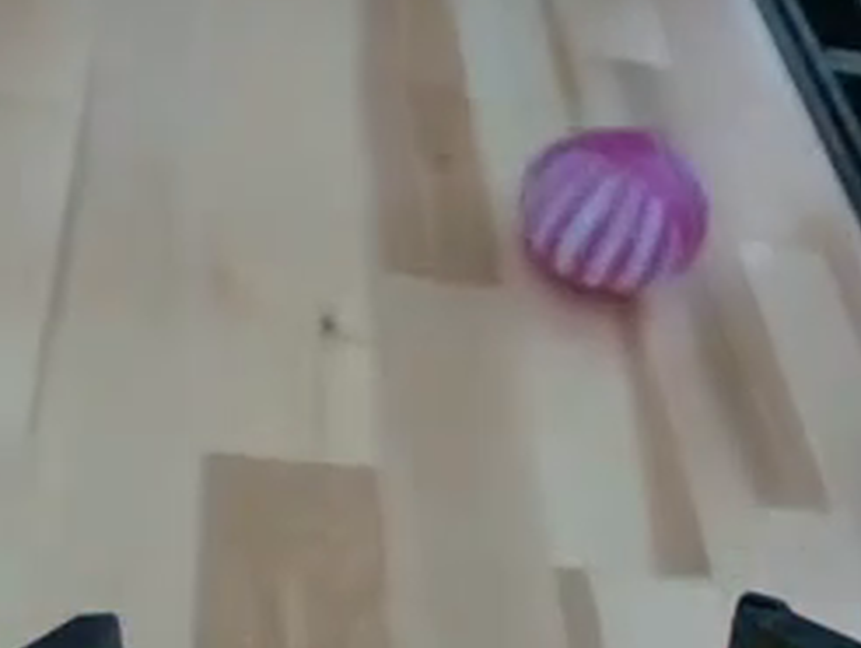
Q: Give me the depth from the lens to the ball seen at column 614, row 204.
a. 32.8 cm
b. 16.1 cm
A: a
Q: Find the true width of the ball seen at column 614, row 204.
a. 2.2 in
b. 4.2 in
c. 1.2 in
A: a
